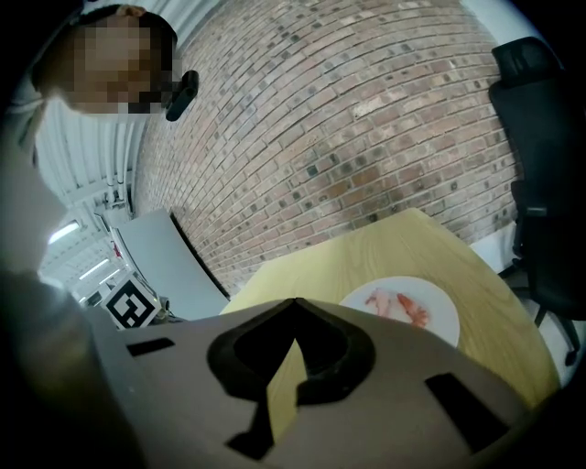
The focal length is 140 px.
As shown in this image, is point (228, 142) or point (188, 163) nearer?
point (228, 142)

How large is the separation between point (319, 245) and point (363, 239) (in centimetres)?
15.9

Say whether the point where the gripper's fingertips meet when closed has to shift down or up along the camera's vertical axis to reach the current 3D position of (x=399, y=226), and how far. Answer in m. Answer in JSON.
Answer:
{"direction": "up", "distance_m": 0.060}

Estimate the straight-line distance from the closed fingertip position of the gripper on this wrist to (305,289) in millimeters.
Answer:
204

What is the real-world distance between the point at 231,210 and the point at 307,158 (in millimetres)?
559

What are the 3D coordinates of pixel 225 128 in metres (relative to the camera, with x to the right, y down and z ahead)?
(-0.368, -0.539, 0.597)

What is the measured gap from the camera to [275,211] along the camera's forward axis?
71.0cm

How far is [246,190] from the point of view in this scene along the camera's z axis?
718mm

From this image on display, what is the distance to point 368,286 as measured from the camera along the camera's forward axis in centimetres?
19.0

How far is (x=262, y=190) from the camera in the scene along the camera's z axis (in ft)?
2.247

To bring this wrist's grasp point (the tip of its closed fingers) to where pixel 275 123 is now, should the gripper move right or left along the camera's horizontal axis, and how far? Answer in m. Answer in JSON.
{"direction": "left", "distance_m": 0.078}

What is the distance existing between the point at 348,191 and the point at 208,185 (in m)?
0.847

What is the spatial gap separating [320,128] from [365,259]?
51.0 cm

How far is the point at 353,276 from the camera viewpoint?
24.6 centimetres

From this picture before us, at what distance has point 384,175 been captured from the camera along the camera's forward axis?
465mm

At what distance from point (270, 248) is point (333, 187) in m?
0.512

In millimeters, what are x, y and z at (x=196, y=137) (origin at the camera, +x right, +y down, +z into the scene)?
(-631, -590, 681)

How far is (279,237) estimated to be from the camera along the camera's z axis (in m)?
0.773

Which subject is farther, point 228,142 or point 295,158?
point 228,142

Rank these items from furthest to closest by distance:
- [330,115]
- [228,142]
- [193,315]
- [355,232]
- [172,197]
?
[172,197]
[193,315]
[228,142]
[330,115]
[355,232]

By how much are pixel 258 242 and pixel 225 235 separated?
293 mm

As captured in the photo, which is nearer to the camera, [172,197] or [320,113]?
[320,113]

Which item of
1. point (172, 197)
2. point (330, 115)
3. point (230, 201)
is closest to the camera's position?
point (330, 115)

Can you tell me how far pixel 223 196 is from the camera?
795 millimetres

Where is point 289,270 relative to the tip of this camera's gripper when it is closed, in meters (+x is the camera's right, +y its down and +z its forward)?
(-0.008, 0.074, 0.307)

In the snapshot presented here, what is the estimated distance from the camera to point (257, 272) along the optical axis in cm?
55.2

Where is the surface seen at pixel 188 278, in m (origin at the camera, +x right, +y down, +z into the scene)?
(-0.976, 0.455, 1.045)
